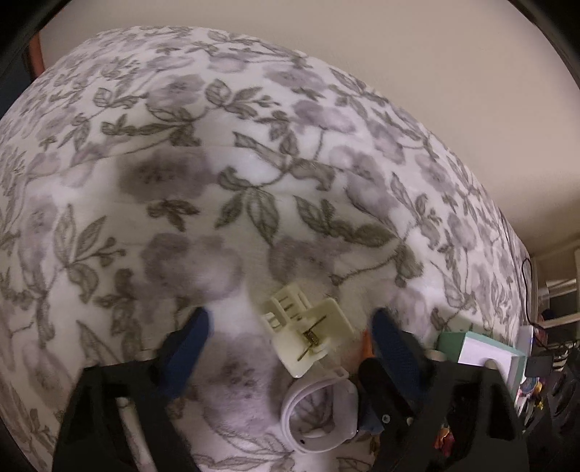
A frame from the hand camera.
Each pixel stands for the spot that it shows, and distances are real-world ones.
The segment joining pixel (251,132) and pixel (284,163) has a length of 0.04 m.
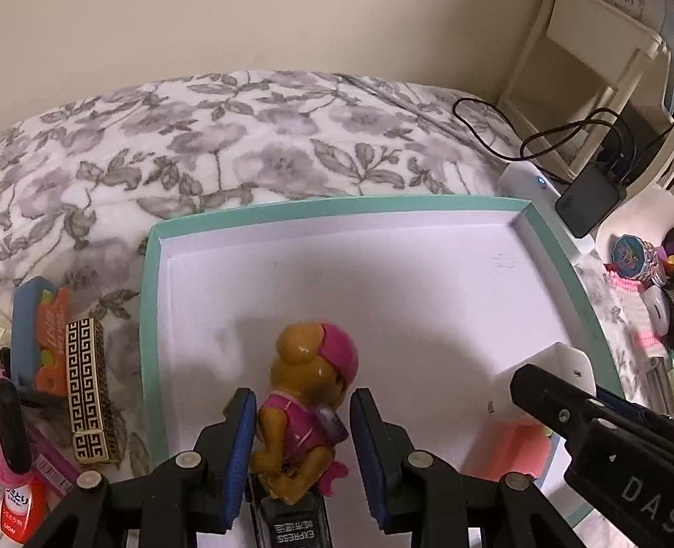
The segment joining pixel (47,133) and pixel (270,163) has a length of 0.29 m.
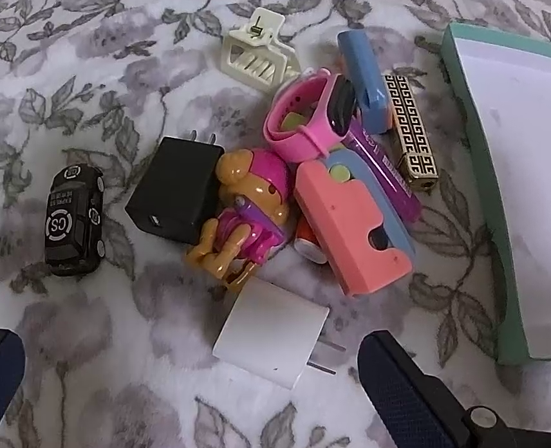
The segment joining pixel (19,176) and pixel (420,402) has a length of 0.28 m.
